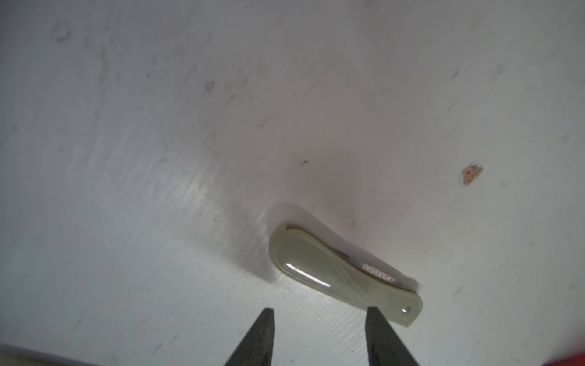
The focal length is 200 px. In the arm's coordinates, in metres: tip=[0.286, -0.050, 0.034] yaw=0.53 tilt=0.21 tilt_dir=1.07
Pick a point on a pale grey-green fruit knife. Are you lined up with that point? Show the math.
Pale grey-green fruit knife: pixel (335, 269)
Where the gripper would land: (298, 281)
Offset right in the picture ≈ 0.018 m
Offset up in the picture ≈ 0.009 m
Picture right, in the arm's axes = (cos(yaw), sin(yaw)) = (cos(0.53), sin(0.53)) = (0.863, 0.506)
Picture up, in the arm's axes = (-sin(yaw), cos(yaw)) = (-0.506, 0.863)
Move = offset right × picture right + offset up × picture up = 0.018 × (0.863, 0.506) + 0.009 × (-0.506, 0.863) = (0.011, 0.017) m
Goal = tip + move = (0.286, -0.050) + (0.011, 0.017) = (0.297, -0.033) m
Length of the move = √(0.011² + 0.017²) = 0.02025 m
Lined up (within 0.02 m)? 0.02025 ≥ 0.02, so no
